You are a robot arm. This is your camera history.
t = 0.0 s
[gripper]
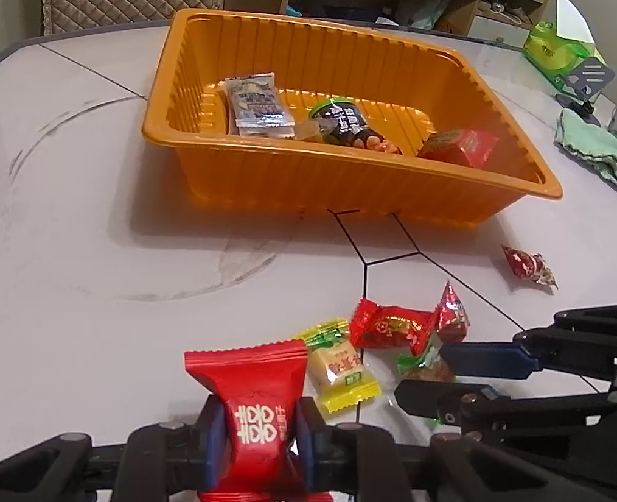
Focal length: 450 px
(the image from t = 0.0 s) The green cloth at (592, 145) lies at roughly 477 mm from the camera.
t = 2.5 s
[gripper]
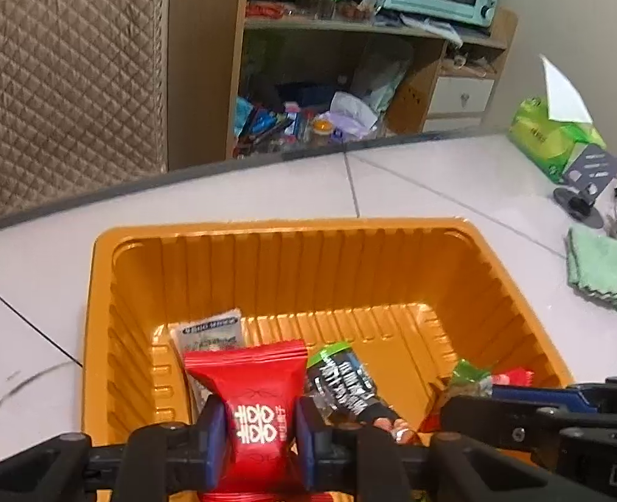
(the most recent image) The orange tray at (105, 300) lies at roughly 226 mm from the camera.
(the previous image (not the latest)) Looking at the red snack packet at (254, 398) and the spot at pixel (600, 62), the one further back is the spot at pixel (600, 62).
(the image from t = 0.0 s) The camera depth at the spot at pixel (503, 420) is 150 mm.
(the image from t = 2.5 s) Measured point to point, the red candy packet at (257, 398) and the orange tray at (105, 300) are 125 mm apart.
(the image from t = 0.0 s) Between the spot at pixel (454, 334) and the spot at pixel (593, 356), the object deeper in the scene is the spot at pixel (454, 334).
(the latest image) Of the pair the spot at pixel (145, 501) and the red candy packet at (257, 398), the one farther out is the red candy packet at (257, 398).
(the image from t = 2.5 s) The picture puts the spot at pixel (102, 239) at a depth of 261 mm.
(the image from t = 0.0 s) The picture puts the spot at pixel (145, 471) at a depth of 74 mm.
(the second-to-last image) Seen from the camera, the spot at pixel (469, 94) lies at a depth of 380 mm.
